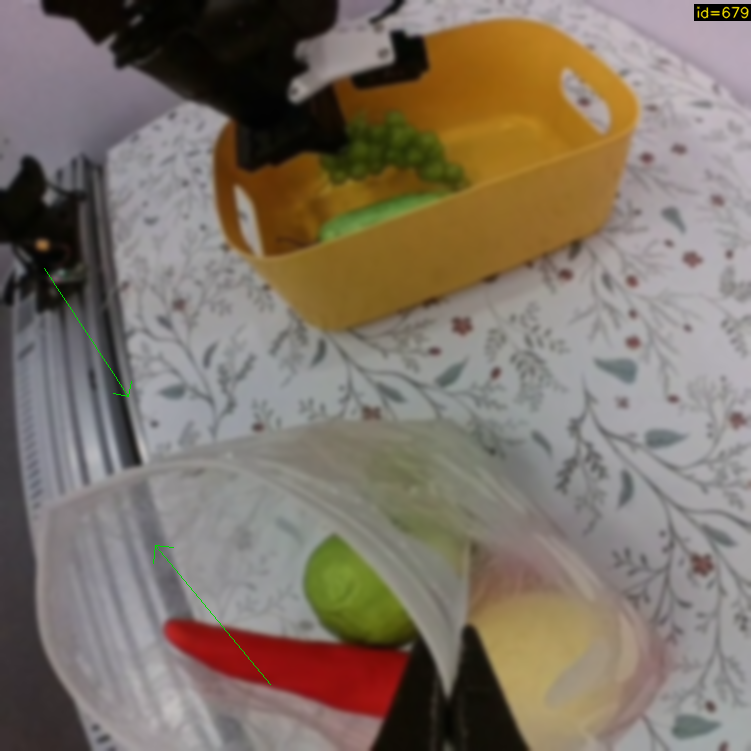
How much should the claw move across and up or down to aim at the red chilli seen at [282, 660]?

Needs 4.6 centimeters left and 4.2 centimeters down to point at the red chilli seen at [282, 660].

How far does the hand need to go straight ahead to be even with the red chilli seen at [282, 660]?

The red chilli seen at [282, 660]: 2.2 centimeters.

